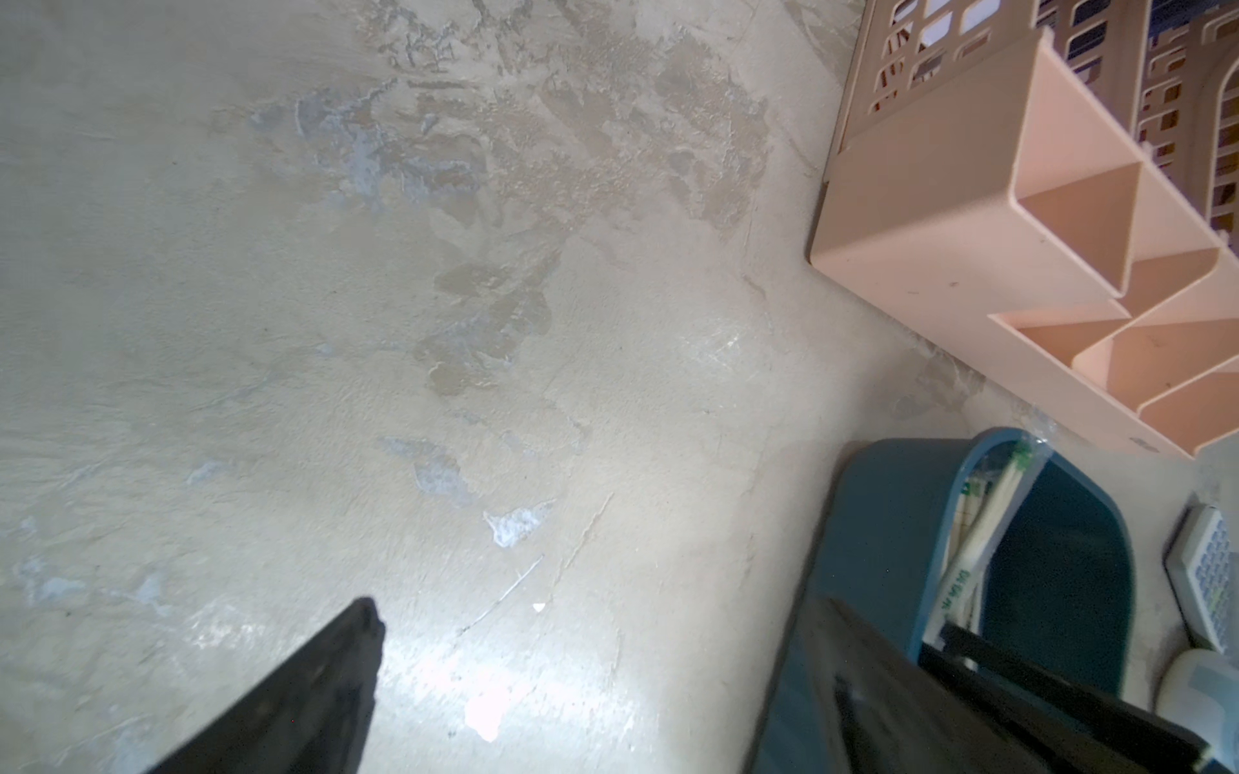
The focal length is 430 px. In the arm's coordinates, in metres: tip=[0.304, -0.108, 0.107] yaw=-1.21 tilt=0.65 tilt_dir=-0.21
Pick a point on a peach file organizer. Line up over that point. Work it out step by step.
Peach file organizer: pixel (1006, 221)
Spot straight below the gripper: (515, 520)
Error right in the image ≈ 0.161 m
Error up in the image ≈ 0.108 m
Image right, in the arm's axes = (cos(yaw), sin(yaw)) = (cos(-1.21), sin(-1.21)) = (0.353, -0.936)
Image up, in the arm's axes = (-sin(yaw), cos(yaw)) = (0.936, 0.353)
Move = error right × image right + error up × image up = 0.161 × (0.353, -0.936) + 0.108 × (0.936, 0.353) = (0.158, -0.113) m
Goal = tip + move = (0.304, -0.108) + (0.158, -0.113) = (0.462, -0.221) m
Length of the move = √(0.158² + (-0.113)²) = 0.194 m
Lined up to begin with (within 0.02 m)? 0.194 ≥ 0.02, so no
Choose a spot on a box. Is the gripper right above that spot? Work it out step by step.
Box: pixel (886, 524)
Spot straight below the gripper: (515, 520)
Error right in the image ≈ 0.157 m
Error up in the image ≈ -0.005 m
Image right, in the arm's axes = (cos(yaw), sin(yaw)) = (cos(-1.21), sin(-1.21)) = (0.353, -0.936)
Image up, in the arm's axes = (-sin(yaw), cos(yaw)) = (0.936, 0.353)
Move = error right × image right + error up × image up = 0.157 × (0.353, -0.936) + (-0.005) × (0.936, 0.353) = (0.051, -0.149) m
Goal = tip + move = (0.304, -0.108) + (0.051, -0.149) = (0.355, -0.257) m
Length of the move = √(0.051² + (-0.149)²) = 0.157 m
Lined up (within 0.02 m)? 0.157 ≥ 0.02, so no
